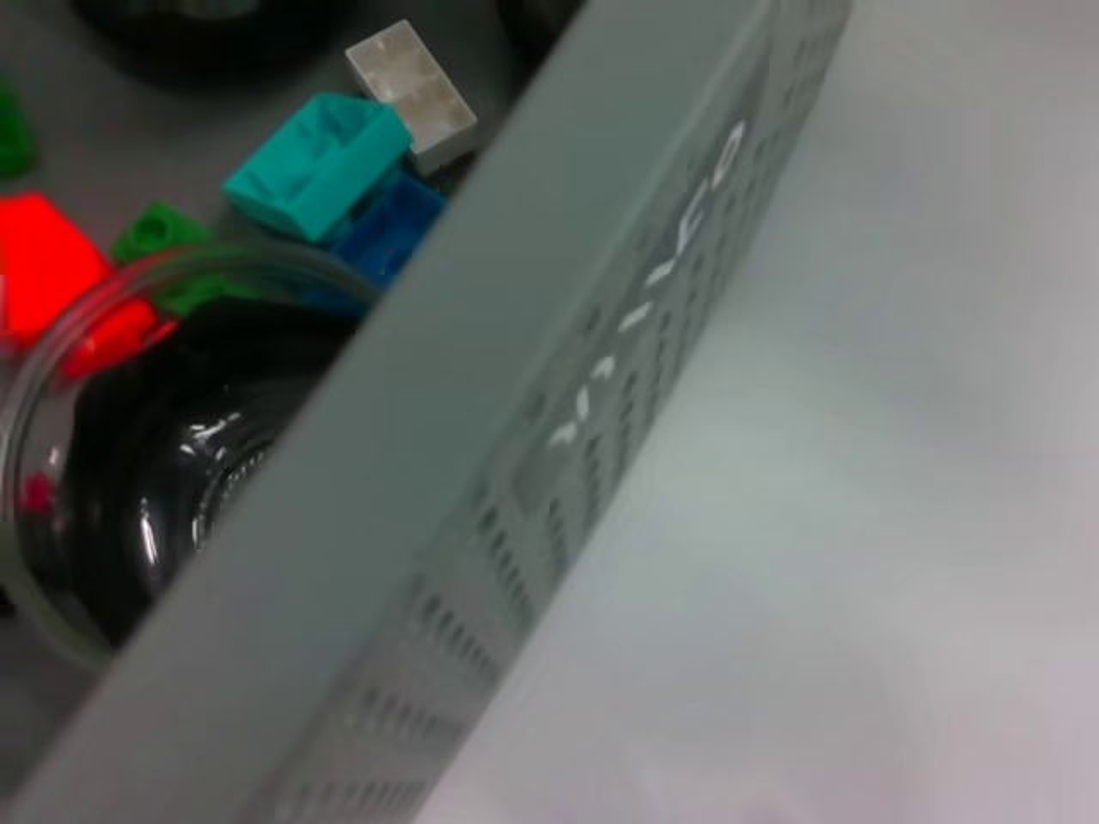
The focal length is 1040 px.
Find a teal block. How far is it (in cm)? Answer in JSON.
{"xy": [337, 146], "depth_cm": 22.7}
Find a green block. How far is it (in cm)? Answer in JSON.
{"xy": [162, 230], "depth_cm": 22.4}
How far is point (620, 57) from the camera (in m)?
0.06
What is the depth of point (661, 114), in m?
0.06
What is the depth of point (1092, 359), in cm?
22.1
